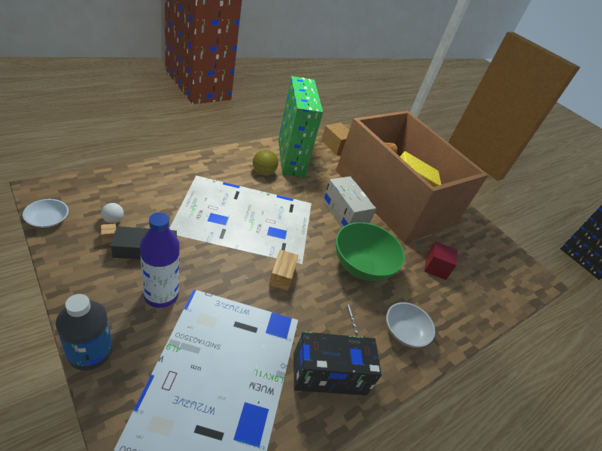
1. Check: the box at (335, 364) nearer than 270 millimetres to camera?
no
2. Estimate the distance that separates pixel (319, 144) and the box at (335, 364). No need to be exact. Write numbers in words.
seven hundred sixty millimetres
3. I'd like the distance from the camera to the ball at (112, 213). No need to be exact. Write numbers in words.
eight hundred fifty-two millimetres
